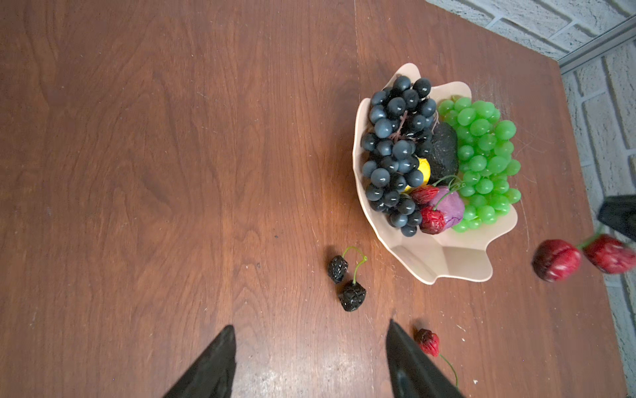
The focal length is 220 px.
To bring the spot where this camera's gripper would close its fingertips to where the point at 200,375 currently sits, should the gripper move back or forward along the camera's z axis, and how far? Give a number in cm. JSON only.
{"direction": "back", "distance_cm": 2.8}

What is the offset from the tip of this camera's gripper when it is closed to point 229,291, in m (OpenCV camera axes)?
(-0.084, 0.030, 0.133)

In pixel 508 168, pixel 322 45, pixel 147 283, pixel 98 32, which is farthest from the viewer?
pixel 322 45

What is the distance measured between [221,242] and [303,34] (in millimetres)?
282

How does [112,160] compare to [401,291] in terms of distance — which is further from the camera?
[401,291]

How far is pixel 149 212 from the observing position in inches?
8.47

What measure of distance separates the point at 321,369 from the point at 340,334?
39mm

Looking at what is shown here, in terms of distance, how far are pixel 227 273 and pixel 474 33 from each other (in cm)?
62.2

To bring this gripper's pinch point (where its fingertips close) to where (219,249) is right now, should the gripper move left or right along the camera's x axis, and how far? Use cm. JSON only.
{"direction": "left", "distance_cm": 9.6}

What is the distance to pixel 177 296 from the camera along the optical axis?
0.21 meters

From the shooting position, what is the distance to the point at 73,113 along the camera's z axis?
0.682 ft

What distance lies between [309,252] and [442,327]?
21.8 centimetres

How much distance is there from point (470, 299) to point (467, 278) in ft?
0.37

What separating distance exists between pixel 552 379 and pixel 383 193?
448 millimetres

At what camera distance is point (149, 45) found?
24.0cm

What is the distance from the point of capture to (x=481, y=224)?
0.30 m

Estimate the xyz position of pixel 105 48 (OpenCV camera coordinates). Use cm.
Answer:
(-20.9, -14.9, 22.5)

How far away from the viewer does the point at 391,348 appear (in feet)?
0.28

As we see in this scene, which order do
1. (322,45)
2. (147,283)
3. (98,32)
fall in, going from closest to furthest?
(147,283) → (98,32) → (322,45)

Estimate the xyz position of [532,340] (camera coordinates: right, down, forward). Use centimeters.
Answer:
(36.3, 20.6, 36.8)

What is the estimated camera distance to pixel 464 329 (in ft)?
1.06

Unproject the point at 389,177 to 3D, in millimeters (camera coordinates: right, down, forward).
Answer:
(77, -27, 224)

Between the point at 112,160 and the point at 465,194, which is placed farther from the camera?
the point at 465,194

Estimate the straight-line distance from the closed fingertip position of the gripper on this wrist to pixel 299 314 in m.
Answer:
0.17

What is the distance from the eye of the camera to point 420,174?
23.8 cm

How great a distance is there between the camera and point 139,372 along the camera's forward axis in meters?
0.19

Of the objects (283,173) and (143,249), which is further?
(283,173)
